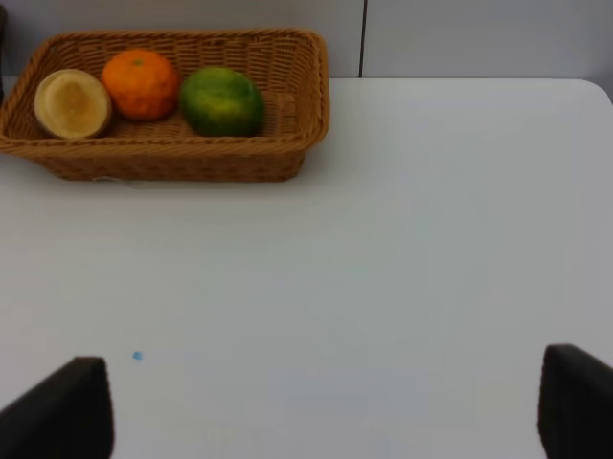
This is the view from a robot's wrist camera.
The distance from the camera to the spot at x=434, y=159 is 56.4 cm.
From the viewpoint of this photo, the tan basket @ x=172, y=158 is 50.2 cm away.
The distance between the lens and the spot at x=126, y=274 is 47.6 cm.
